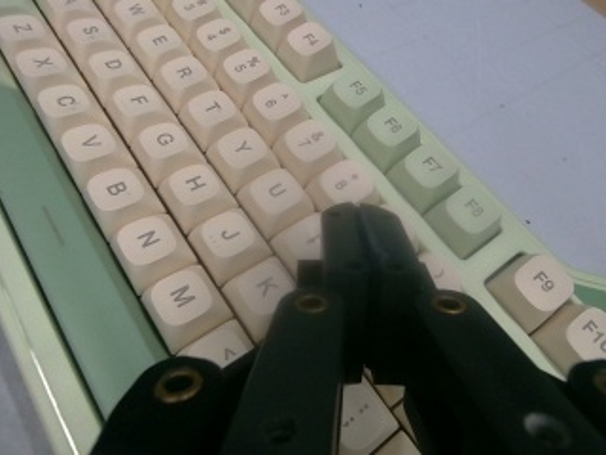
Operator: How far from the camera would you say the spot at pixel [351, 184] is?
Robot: 4.9 inches
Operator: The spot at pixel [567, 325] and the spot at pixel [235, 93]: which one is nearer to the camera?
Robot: the spot at pixel [567, 325]
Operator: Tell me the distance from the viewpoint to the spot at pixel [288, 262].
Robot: 4.5 inches
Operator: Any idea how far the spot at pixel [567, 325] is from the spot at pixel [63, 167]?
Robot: 5.9 inches
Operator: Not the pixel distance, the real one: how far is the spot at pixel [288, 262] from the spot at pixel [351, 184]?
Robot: 1.2 inches
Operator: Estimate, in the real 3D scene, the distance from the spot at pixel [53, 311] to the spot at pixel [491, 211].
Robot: 4.8 inches
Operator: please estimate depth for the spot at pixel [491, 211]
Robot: 4.8 inches
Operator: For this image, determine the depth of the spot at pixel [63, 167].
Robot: 4.9 inches
